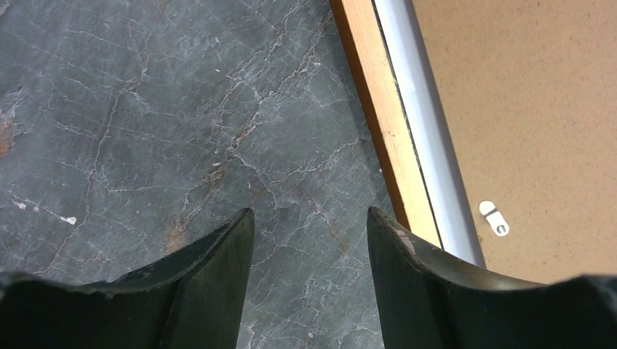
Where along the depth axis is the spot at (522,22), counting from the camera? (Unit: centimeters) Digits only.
17.6
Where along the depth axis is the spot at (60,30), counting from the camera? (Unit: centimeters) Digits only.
15.6
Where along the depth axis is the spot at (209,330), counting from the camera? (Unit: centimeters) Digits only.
8.3
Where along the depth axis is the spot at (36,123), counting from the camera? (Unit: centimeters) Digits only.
16.2
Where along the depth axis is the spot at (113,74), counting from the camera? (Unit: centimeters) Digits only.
16.3
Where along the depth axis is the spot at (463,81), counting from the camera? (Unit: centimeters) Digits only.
18.0
